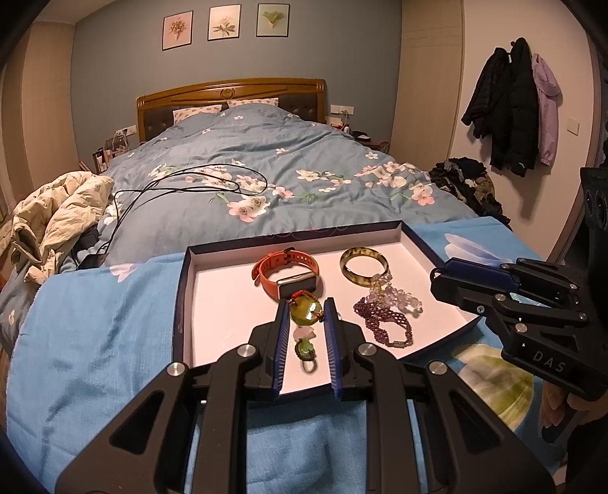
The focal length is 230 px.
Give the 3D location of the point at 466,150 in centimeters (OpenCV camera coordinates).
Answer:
(129.3, -76.4, 143.7)

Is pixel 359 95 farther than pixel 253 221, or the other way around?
pixel 359 95

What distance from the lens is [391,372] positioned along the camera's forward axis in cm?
6.6

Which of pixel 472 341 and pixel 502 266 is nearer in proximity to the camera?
pixel 502 266

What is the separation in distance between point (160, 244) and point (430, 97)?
232.2cm

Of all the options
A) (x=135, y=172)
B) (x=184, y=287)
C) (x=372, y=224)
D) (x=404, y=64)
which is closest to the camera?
(x=184, y=287)

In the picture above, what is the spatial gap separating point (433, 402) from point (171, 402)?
3.10 inches

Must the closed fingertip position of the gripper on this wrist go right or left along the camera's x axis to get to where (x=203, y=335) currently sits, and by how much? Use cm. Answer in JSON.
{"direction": "left", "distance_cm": 9.6}

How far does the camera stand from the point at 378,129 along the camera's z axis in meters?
2.31

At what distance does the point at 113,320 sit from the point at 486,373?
0.40 meters

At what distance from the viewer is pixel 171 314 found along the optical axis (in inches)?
8.28

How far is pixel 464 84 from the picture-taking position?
1203 mm

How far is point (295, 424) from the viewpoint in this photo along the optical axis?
139 mm

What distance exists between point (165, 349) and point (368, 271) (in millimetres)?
244

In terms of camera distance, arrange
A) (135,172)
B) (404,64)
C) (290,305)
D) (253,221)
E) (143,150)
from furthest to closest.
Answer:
(404,64)
(143,150)
(135,172)
(253,221)
(290,305)

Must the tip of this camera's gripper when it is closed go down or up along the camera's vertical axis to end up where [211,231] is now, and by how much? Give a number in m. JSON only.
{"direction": "up", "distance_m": 0.064}

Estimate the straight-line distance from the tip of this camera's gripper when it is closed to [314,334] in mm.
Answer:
92

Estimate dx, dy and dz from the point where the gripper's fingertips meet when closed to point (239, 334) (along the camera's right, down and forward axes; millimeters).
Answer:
(-62, 48, 72)

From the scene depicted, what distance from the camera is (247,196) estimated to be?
0.61 metres

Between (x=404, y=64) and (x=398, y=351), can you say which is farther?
(x=404, y=64)

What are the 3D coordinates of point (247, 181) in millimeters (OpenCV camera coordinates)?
(-192, -216, 748)

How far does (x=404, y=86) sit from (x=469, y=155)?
1.11m

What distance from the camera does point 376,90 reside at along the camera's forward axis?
2011 mm

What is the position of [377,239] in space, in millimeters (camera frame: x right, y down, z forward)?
(104, -9, 324)

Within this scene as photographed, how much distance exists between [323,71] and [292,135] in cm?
125.7

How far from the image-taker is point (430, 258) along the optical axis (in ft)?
0.90

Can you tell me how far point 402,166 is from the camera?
838mm
